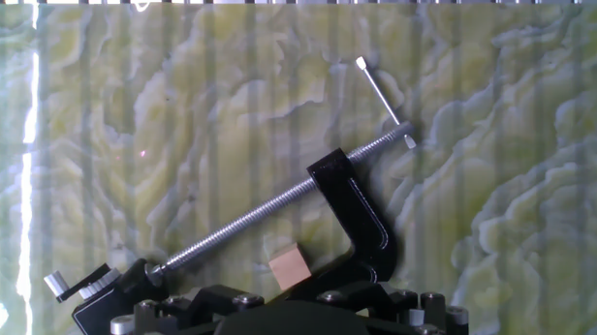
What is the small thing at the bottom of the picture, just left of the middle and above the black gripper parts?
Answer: A light brown block
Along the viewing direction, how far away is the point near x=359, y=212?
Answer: approx. 392 mm
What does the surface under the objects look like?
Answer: Yellow-green and marbled, with pale veins
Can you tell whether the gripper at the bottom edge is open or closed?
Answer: No, it isn't clear from this view
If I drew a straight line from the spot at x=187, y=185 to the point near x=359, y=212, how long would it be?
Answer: approx. 159 mm
